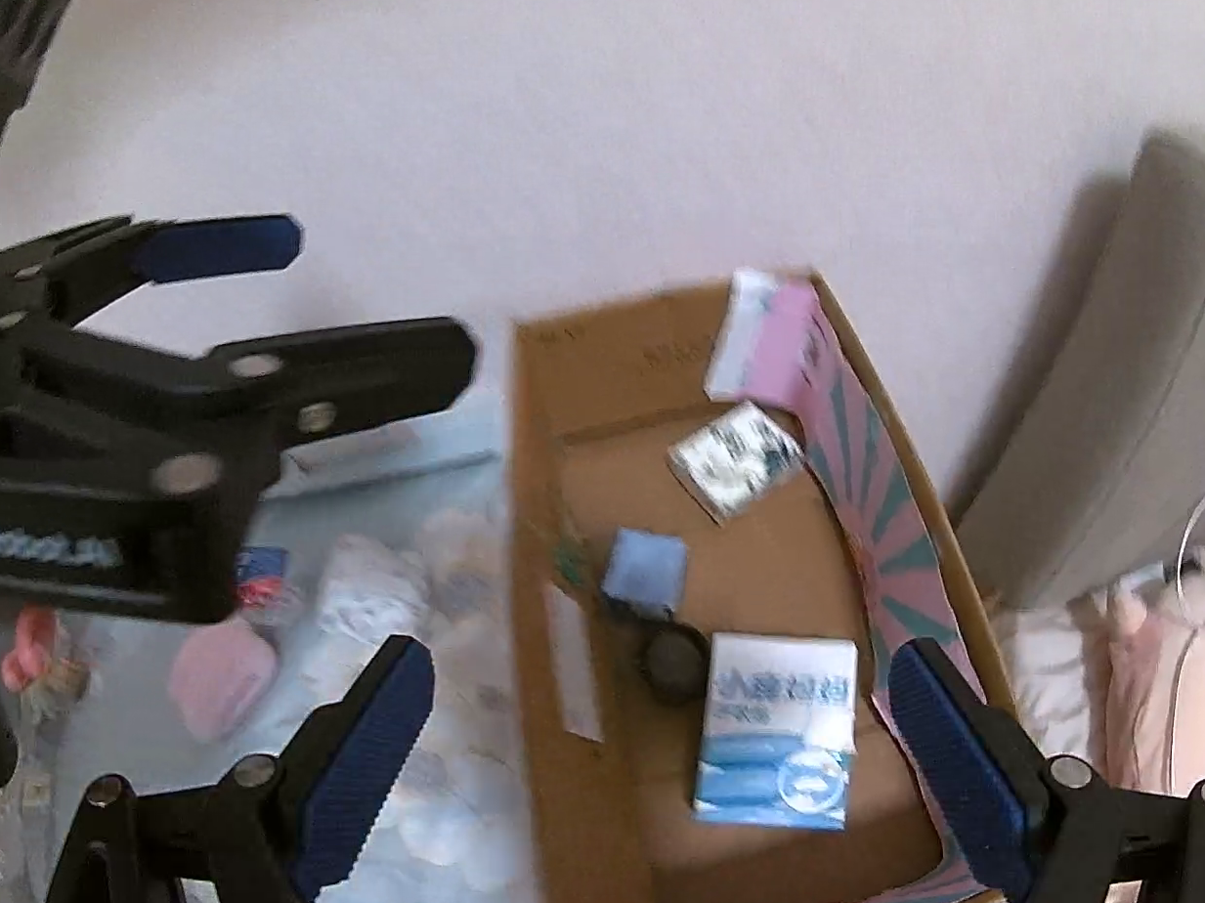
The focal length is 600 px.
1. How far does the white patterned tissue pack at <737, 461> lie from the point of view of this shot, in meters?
0.310 meters
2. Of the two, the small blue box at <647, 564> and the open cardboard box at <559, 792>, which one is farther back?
the small blue box
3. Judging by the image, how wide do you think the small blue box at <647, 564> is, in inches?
1.4 inches
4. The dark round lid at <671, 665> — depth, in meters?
0.255 meters
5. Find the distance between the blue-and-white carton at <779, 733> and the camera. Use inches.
8.9 inches
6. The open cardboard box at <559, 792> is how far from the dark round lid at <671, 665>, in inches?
3.5 inches
